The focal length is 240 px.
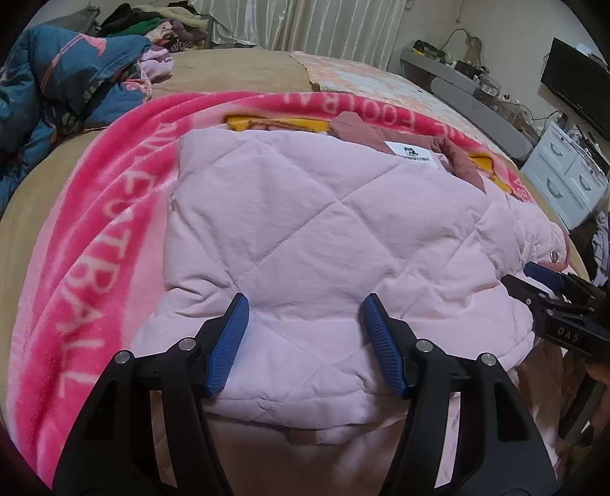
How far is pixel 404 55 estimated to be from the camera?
5.922 ft

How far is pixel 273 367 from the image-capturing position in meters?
0.088

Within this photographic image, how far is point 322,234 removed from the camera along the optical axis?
0.125 meters

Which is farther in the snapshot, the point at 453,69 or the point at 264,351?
the point at 453,69

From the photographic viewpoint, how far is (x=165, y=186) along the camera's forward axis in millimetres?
200

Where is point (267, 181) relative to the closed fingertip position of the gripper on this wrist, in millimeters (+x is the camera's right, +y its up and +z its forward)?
(-21, 71, 1)

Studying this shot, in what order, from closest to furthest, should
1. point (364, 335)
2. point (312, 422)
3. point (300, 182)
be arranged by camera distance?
point (312, 422)
point (364, 335)
point (300, 182)

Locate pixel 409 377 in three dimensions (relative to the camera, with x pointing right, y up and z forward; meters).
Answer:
(0.033, -0.043, 0.061)

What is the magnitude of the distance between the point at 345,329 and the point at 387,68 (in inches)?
111.54

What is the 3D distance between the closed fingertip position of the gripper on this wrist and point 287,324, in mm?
22

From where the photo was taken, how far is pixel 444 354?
6.5 centimetres

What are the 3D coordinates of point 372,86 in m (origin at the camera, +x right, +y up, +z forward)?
(0.235, 0.546, 0.661)

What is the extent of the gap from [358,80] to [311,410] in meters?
0.915

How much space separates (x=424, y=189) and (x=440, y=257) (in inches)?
1.98

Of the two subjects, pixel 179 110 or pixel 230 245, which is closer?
pixel 230 245

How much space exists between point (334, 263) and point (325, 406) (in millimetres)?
70

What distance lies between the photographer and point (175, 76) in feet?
1.686

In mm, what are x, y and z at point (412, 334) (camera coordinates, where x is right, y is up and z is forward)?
(42, -36, 80)

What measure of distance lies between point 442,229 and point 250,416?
0.148m

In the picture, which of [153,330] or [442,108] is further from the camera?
[442,108]

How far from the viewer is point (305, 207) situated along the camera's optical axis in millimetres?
128

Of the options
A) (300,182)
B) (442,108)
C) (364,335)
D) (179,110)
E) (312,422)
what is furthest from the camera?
(442,108)

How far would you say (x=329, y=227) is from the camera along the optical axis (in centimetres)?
12.6

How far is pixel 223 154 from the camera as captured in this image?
0.140 m

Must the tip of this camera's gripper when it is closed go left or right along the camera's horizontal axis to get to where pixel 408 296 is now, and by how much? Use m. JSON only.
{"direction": "right", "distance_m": 0.058}

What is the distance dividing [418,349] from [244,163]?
134mm

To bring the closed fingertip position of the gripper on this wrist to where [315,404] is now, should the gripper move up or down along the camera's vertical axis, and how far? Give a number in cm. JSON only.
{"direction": "down", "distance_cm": 3.1}
